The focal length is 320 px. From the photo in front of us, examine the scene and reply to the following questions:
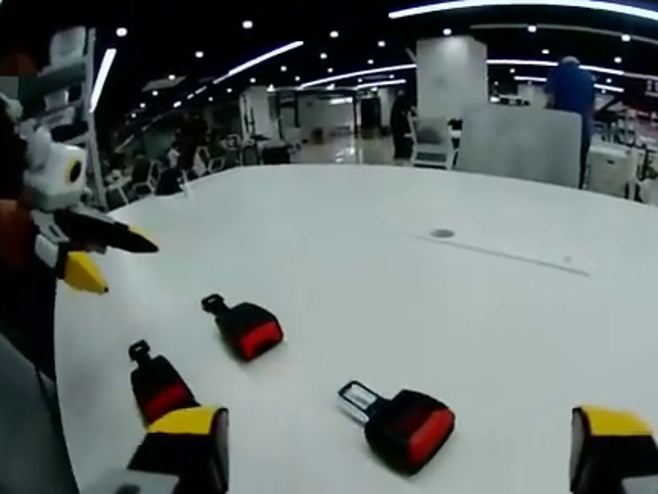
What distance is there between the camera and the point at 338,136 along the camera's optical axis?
5889mm

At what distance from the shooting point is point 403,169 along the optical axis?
1.162 m

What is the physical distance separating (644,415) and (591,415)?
195 mm

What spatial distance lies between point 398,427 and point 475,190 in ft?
2.502

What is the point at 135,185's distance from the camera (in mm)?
4070

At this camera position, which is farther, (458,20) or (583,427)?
(458,20)

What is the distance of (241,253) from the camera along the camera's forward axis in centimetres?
56.3

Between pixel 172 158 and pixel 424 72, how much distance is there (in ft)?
14.965

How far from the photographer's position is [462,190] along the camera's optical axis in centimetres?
80.8

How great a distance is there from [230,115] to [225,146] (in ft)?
3.613

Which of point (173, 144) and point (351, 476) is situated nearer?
point (351, 476)

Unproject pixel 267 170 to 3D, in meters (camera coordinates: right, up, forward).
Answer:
(-0.304, 0.365, 1.505)

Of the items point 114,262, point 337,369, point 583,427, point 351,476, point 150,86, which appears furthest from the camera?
point 150,86

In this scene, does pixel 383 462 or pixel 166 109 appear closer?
pixel 383 462

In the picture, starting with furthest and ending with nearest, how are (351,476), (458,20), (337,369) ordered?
(458,20)
(337,369)
(351,476)

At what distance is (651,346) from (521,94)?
20.733ft

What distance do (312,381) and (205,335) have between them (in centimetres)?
15.3

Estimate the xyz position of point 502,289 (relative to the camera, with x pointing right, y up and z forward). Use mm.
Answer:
(210, -51, 351)

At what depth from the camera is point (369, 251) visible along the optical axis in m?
0.500

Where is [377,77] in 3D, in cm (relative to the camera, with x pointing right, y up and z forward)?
(78.1, 322.7, 546.9)

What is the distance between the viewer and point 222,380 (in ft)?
0.898

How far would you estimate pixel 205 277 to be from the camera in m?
0.486

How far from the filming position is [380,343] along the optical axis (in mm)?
296
